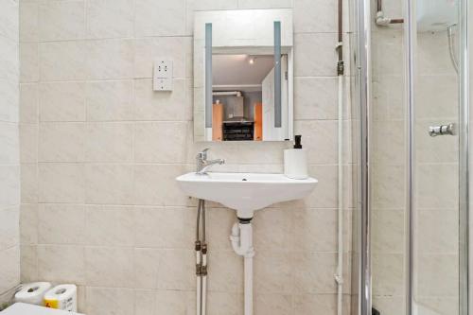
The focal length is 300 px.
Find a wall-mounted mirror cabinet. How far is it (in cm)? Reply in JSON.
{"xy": [243, 76], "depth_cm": 127.6}
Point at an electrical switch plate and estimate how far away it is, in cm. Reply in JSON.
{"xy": [163, 76], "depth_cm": 130.9}
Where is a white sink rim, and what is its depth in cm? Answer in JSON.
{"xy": [244, 189], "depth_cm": 105.9}
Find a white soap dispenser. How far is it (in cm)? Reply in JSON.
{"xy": [296, 161], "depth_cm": 116.5}
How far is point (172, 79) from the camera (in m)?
1.314
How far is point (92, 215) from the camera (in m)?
1.341
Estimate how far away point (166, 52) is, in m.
1.319
